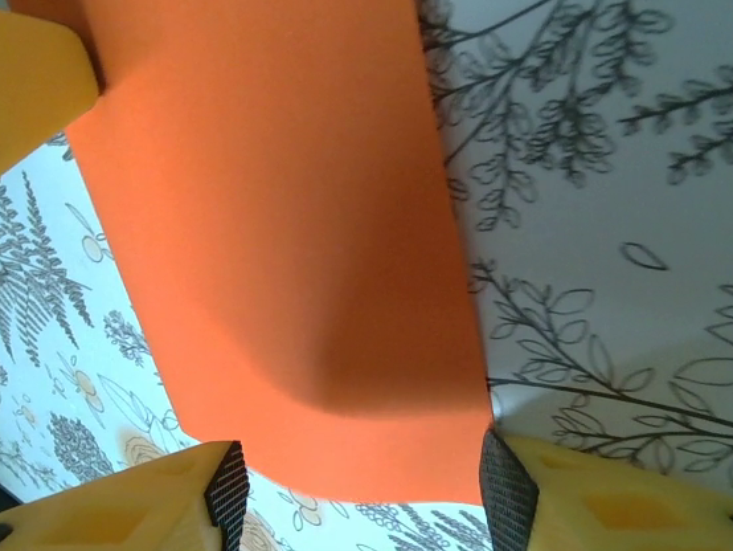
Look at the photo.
Range to point [420, 48]?
A) 14.9 cm B) 6.9 cm C) 10.2 cm D) 4.7 cm
Answer: B)
Point [200, 470] vs point [130, 103], which is nearer the lens?
A) point [200, 470] B) point [130, 103]
Answer: A)
Tell me the distance from the viewpoint to point [651, 387].
A) 11.8 cm B) 7.3 cm C) 2.7 cm D) 4.5 cm
Answer: B)
Give me the range from the camera to point [507, 509].
A) 5.3 cm B) 8.1 cm
Answer: B)
What's the camera depth reading for point [539, 241]?
A) 3.5 cm B) 15.2 cm C) 7.2 cm D) 1.6 cm
Answer: C)
Please tell me the depth of point [588, 147] as seen from the camera.
A) 6.4 cm B) 10.3 cm C) 4.0 cm
Answer: A)
Point [420, 48] to point [539, 241], how far?
A) 3.1 cm B) 4.4 cm
Answer: A)
